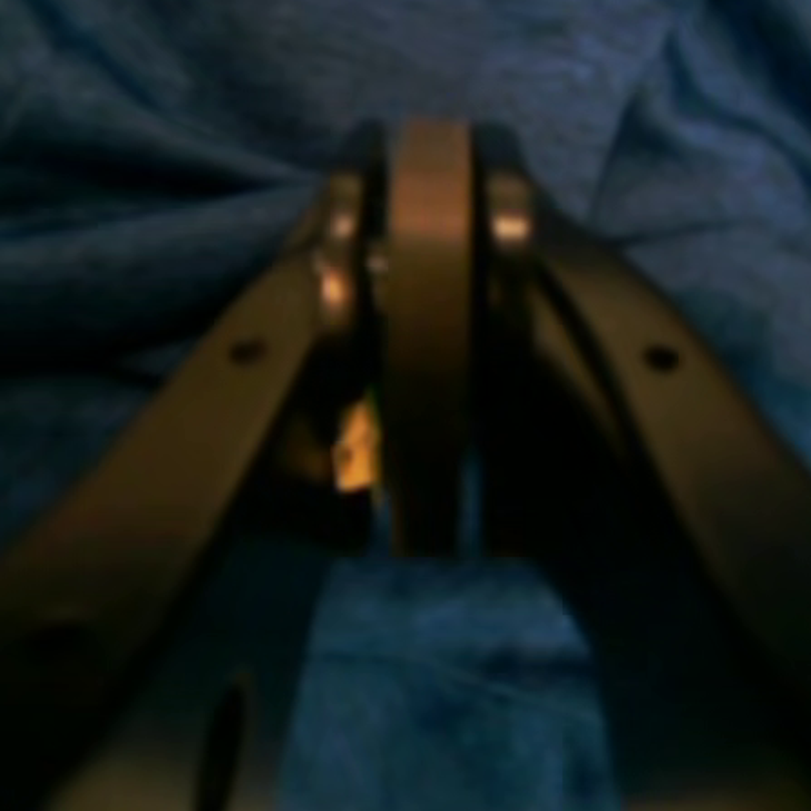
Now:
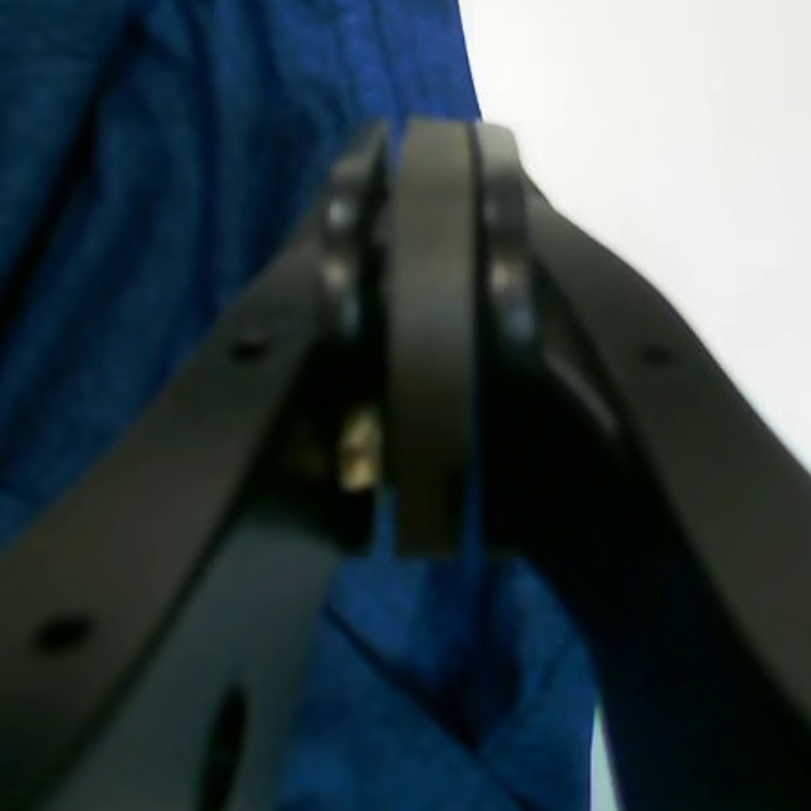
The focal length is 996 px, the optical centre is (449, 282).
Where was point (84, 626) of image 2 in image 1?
on the gripper
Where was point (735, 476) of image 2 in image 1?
on the gripper
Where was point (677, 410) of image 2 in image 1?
on the gripper
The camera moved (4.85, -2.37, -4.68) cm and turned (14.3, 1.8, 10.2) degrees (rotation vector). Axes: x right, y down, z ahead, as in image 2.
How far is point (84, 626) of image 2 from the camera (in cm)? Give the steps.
Match in image 1: it moves with the camera, so can't triangulate
Depth: about 5.7 cm
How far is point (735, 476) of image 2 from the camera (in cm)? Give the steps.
Match in image 1: it moves with the camera, so can't triangulate
Depth: about 6.8 cm
